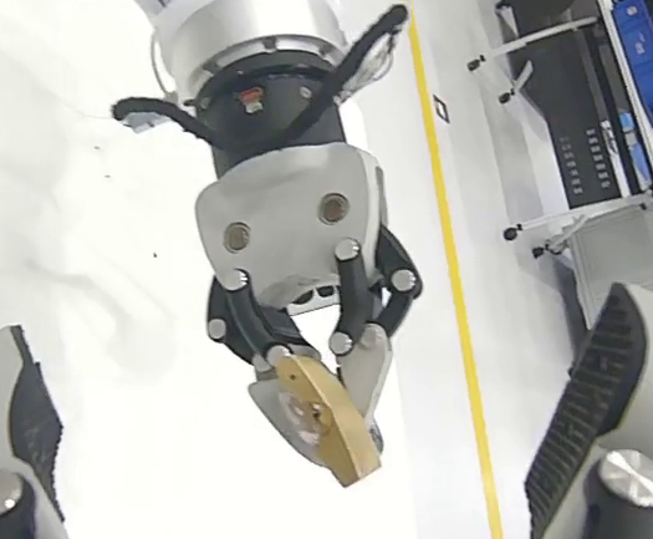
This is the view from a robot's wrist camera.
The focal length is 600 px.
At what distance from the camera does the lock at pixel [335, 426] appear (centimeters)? 19.8 centimeters
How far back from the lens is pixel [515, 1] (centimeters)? 452.3 centimeters
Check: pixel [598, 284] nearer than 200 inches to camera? yep
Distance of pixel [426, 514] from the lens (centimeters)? 191.5 centimeters
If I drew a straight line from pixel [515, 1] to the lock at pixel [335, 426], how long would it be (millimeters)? 4963 millimeters
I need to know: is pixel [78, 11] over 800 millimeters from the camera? nope
